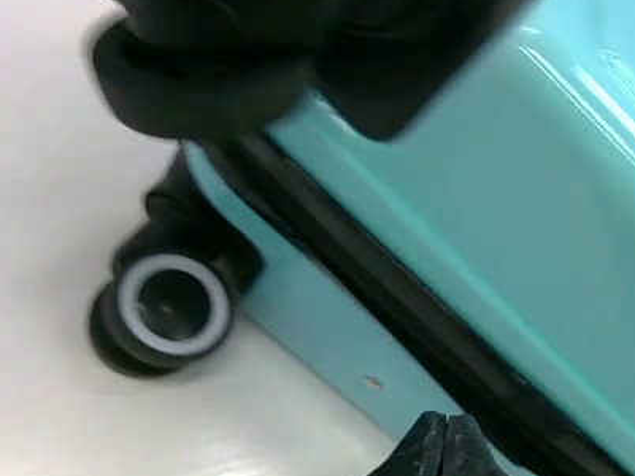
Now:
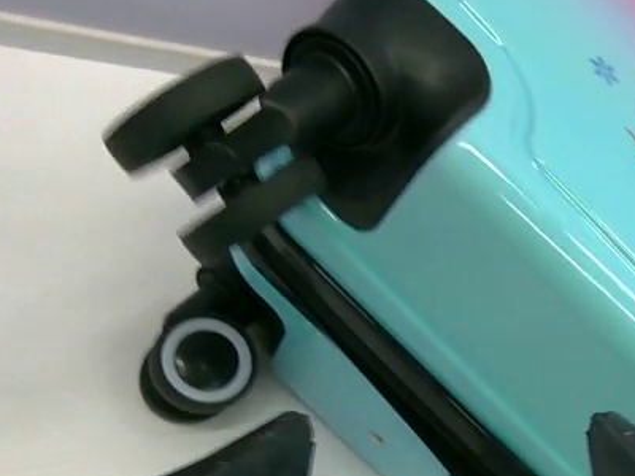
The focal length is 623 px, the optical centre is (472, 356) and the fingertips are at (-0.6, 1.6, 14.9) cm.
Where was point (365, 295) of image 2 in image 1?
[378, 222]
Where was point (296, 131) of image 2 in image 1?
out of view
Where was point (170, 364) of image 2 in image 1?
[132, 310]
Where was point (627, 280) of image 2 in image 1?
out of view
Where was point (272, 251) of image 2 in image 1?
[254, 166]
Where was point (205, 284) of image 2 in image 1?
[157, 211]
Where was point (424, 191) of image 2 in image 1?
[472, 88]
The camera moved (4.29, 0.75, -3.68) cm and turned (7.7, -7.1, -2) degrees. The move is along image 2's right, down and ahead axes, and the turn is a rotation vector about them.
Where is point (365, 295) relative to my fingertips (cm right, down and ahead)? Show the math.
In image 1: (378, 222)
Lens distortion: small
With the camera's turn undone = (378, 222) rotated by (-7.7, 7.1, 2) degrees = (460, 307)
Shift in x = 460 - 365 = 95 px
Pixels from centre = 460 - 472 = -12 px
Depth = (focal length × move right - pixels from centre × move ahead) / shift = (623 × 4.29 - (-12) × (-3.68)) / 95 = (2672.67 - 44.16) / 95 = 2628.51 / 95 = 27.7 cm
Right of the camera = (x - centre x) × depth / focal length = (365 - 472) × 27.7 / 623 = -4.8 cm
Down from the camera = (y - centre y) × depth / focal length = (295 - 356) × 27.7 / 623 = -2.7 cm
From the fingertips = (right, down, depth) - fingertips = (-4.8, -2.7, 27.7) - (-0.6, 1.6, 14.9) = (-4.2, -4.3, 12.8) cm
Is that point where the fingertips would close? no
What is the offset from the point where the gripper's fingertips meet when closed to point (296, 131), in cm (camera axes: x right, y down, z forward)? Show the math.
In image 1: out of view, so can't triangulate
Estimated depth ≈ 20.1 cm
Right of the camera = (x - centre x) × depth / focal length = (296 - 472) × 20.1 / 623 = -5.7 cm
Down from the camera = (y - centre y) × depth / focal length = (131 - 356) × 20.1 / 623 = -7.3 cm
From the fingertips = (right, down, depth) - fingertips = (-5.7, -7.3, 20.1) - (-0.6, 1.6, 14.9) = (-5.1, -8.9, 5.2) cm
Is that point where the fingertips would close? no
